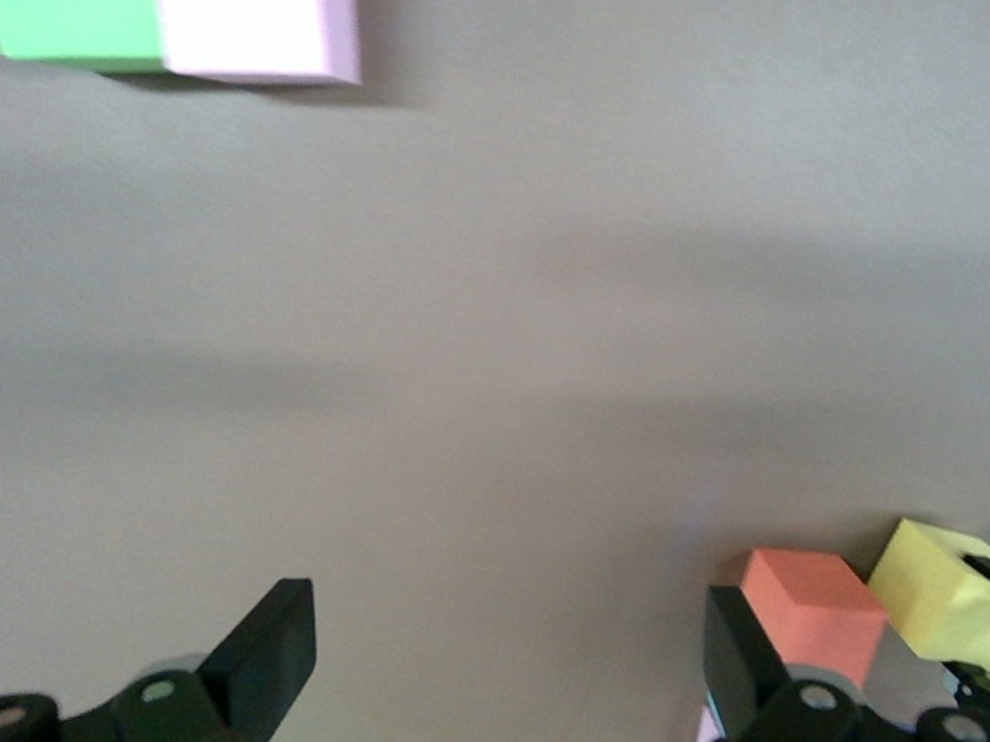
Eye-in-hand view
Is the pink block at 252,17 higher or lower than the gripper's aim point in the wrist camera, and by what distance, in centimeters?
Up 18.7 centimeters
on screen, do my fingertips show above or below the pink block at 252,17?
Below
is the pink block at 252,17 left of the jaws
Yes
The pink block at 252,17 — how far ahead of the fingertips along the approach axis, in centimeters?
10.2 centimeters
